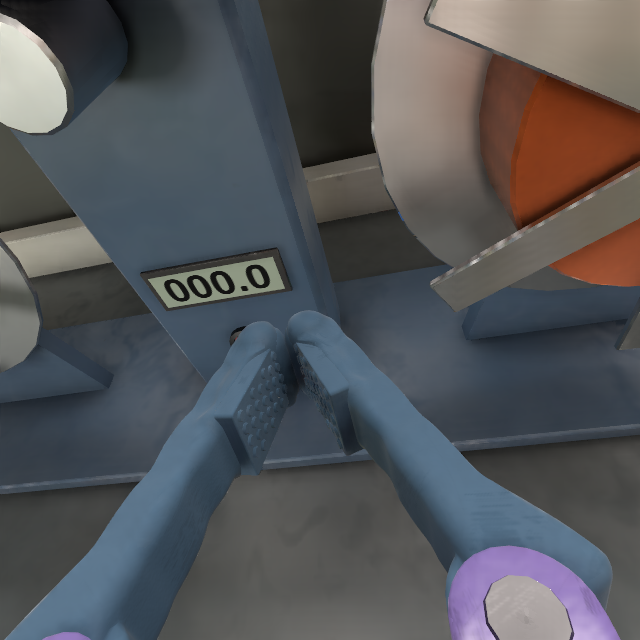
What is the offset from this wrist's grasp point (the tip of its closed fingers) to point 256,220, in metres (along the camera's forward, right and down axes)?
(0.084, -0.025, -0.065)

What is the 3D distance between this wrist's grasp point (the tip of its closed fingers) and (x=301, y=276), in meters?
0.120

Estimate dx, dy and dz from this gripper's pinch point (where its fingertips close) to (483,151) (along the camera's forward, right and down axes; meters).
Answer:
(0.044, 0.083, -0.086)

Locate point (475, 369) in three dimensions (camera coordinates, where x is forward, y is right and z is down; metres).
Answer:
(0.301, 0.117, 0.037)

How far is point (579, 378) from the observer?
27.9 centimetres

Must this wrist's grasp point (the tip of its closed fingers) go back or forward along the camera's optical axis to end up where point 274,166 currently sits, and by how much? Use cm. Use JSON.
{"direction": "forward", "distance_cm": 6.2}

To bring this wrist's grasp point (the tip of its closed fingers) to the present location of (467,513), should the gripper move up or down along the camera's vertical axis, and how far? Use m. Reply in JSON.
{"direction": "down", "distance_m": 0.020}

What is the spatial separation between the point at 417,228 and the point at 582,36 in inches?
4.46

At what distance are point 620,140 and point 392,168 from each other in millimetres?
89

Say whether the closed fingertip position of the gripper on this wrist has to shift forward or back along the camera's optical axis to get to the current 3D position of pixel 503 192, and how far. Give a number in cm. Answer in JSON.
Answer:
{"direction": "forward", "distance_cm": 2.8}

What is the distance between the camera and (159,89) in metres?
0.170

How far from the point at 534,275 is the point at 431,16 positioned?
0.179m

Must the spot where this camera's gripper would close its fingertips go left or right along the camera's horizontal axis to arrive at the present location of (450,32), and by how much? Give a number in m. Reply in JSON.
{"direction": "right", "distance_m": 0.045}

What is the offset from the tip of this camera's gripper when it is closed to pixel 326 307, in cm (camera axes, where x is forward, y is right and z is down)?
(14.5, 1.4, -1.9)

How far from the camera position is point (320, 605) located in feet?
0.774

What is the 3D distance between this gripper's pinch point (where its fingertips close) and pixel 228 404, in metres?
0.040

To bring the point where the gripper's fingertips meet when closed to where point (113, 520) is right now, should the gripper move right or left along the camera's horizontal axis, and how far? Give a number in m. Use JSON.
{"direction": "left", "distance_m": 0.030}

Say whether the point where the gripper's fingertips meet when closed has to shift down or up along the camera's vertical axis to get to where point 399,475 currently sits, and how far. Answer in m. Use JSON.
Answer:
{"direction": "down", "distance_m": 0.020}

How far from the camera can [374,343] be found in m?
0.338

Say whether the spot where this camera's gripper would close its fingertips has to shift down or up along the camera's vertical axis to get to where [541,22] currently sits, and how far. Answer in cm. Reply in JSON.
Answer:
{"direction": "up", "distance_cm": 9.1}
